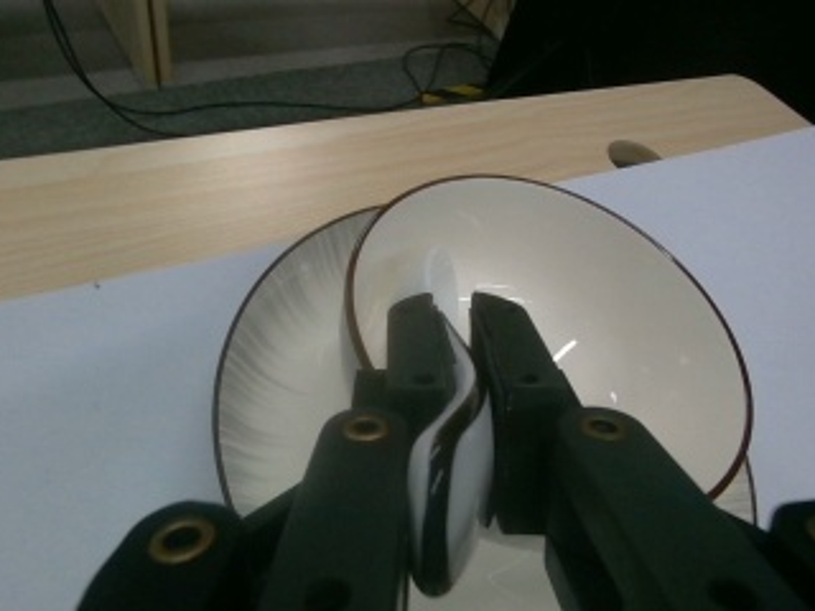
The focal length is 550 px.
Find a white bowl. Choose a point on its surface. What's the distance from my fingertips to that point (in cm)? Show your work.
Where the fingertips would meet: pixel (447, 342), depth ≈ 11.4 cm
White bowl: pixel (492, 235), depth ≈ 18.8 cm
Forward = object depth - fingertip depth = 18.8 - 11.4 = 7.4 cm
Right of the fingertips ≈ 2.2 cm
Down from the fingertips ≈ -3.1 cm
Total distance = √(forward² + right² + down²) = √(7.4² + 2.2² + (-3.1)²) = 8.3 cm
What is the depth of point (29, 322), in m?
0.19
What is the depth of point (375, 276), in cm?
15.6
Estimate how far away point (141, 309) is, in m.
0.20
